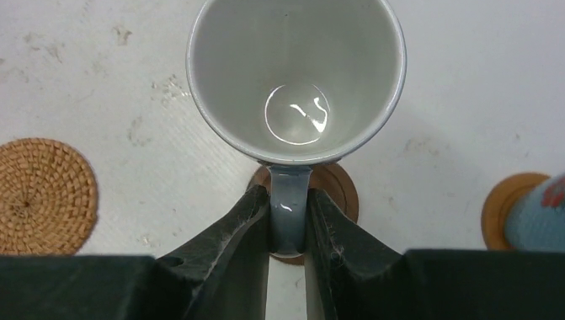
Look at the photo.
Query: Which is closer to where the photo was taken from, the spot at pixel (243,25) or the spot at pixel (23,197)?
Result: The spot at pixel (243,25).
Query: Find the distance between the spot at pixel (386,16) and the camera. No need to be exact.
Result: 0.11m.
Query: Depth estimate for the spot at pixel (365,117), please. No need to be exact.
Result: 0.12m.
